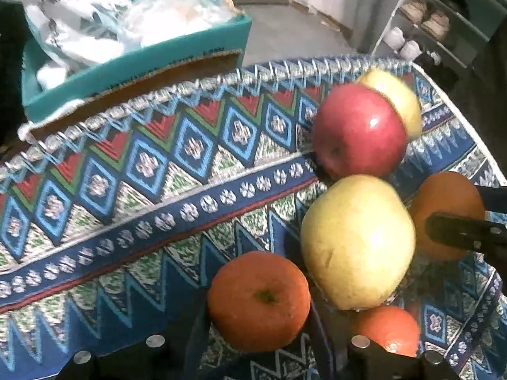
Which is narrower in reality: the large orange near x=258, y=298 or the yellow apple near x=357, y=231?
The large orange
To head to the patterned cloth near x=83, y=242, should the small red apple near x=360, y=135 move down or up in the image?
Down
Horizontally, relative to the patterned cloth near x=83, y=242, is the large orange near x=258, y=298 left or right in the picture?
Right
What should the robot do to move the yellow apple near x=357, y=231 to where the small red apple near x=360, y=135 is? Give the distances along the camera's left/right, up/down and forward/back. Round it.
0.01 m to the right, 0.06 m up and 0.02 m forward
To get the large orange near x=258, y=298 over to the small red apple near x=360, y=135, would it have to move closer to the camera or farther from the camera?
Farther
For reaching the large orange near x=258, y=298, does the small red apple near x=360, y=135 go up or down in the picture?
Down
